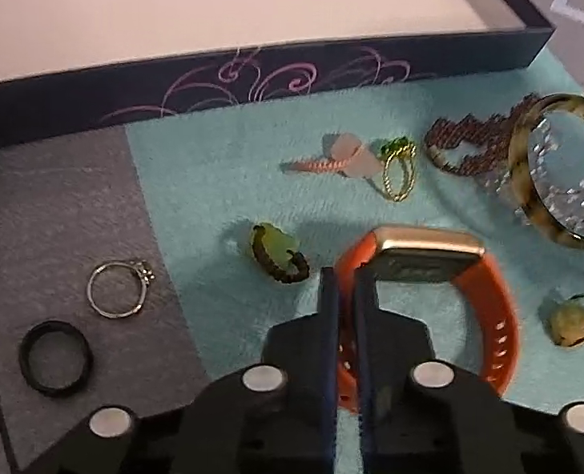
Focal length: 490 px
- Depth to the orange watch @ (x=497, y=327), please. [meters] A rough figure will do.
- The depth is 0.15 meters.
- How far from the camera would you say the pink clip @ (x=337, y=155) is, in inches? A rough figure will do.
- 7 inches.
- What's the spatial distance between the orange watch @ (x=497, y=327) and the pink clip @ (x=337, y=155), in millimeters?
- About 85 millimeters, straight-line.
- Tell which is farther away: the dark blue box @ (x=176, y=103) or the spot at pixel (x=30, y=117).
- The dark blue box @ (x=176, y=103) is the more distant one.
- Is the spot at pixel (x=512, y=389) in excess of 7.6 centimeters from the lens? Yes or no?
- yes
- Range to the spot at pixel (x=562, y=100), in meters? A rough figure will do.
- 0.16 meters from the camera.
